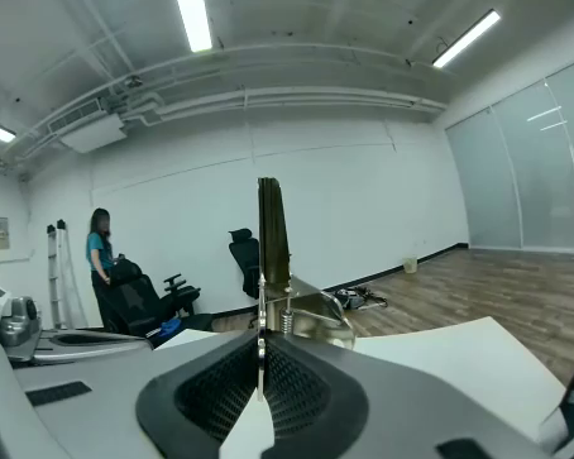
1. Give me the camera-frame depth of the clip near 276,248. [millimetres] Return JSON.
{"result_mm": 113}
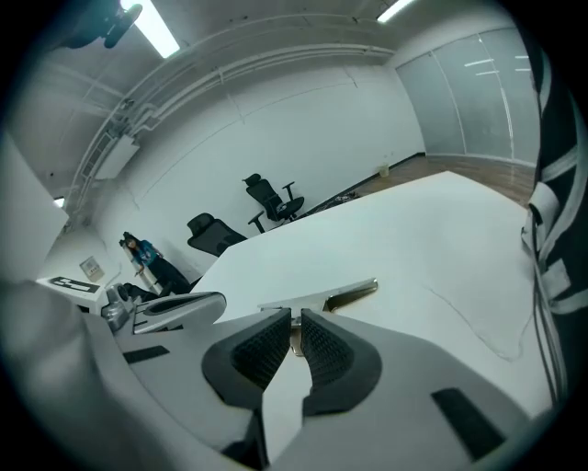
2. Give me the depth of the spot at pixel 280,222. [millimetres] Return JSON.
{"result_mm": 2487}
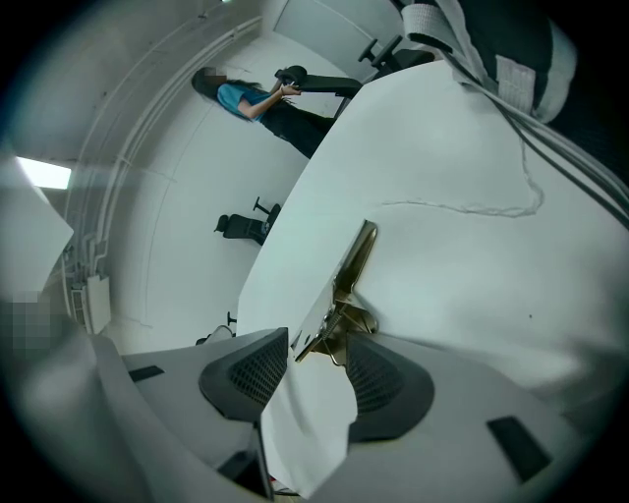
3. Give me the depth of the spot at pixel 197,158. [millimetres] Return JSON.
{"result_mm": 1610}
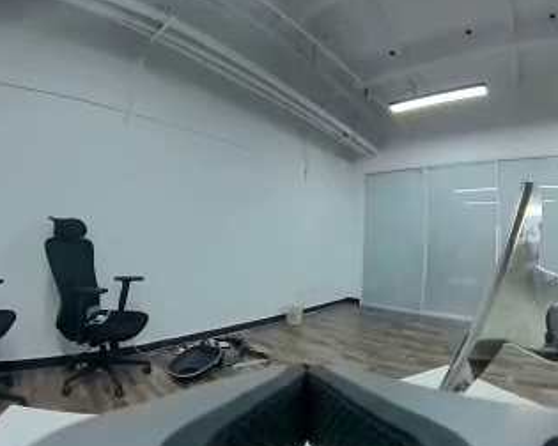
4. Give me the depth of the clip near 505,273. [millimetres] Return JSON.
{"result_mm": 147}
